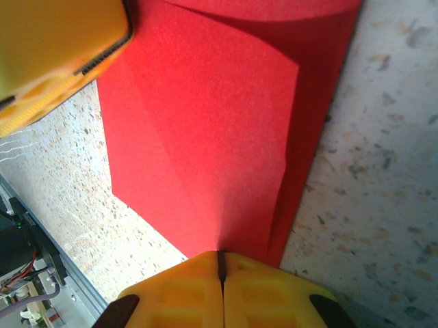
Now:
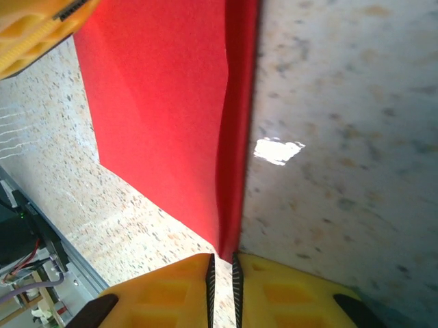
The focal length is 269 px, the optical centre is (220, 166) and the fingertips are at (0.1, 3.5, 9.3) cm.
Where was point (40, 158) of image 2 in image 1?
[45, 176]
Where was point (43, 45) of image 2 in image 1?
[64, 95]
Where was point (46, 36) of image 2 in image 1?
[68, 88]
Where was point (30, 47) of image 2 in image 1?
[52, 99]
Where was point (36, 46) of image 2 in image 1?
[58, 97]
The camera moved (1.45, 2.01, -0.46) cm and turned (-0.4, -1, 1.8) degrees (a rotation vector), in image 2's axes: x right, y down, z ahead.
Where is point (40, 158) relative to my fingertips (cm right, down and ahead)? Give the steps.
In image 1: (45, 176)
Lens distortion: small
Corrected for the turn = (45, 176) rotated by (0.4, 1, -1.8) degrees = (52, 179)
Parallax in y = 179 - 158 = 21 px
Pixels from centre = 179 - 166 = 13 px
Depth = (focal length × move down - pixels from centre × move ahead) / parallax = (269 × 2.01 - 13 × (-0.46)) / 21 = (540.69 - (-5.98)) / 21 = 546.67 / 21 = 26.0 cm
Right of the camera ≈ -17.6 cm
Down from the camera ≈ -0.8 cm
From the fingertips = (right, down, depth) - fingertips = (-17.6, -0.8, 26.0) - (0.1, 3.5, 9.3) = (-17.7, -4.3, 16.7) cm
If I closed now, would that point be between the fingertips? no
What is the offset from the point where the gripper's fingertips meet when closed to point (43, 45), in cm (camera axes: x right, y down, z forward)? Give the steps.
In image 1: (64, 95)
Lens distortion: small
Corrected for the turn = (64, 95) rotated by (0.4, 1, -1.8) degrees = (68, 99)
Parallax in y = 99 - 45 = 54 px
Pixels from centre = 99 - 166 = -67 px
Depth = (focal length × move down - pixels from centre × move ahead) / parallax = (269 × 2.01 - (-67) × (-0.46)) / 54 = (540.69 - 30.82) / 54 = 509.87 / 54 = 9.4 cm
Right of the camera = (x - centre x) × depth / focal length = (43 - 220) × 9.4 / 269 = -6.2 cm
Down from the camera = (y - centre y) × depth / focal length = (45 - 166) × 9.4 / 269 = -4.2 cm
From the fingertips = (right, down, depth) - fingertips = (-6.2, -4.2, 9.4) - (0.1, 3.5, 9.3) = (-6.3, -7.7, 0.1) cm
If I closed now, would that point be between the fingertips? no
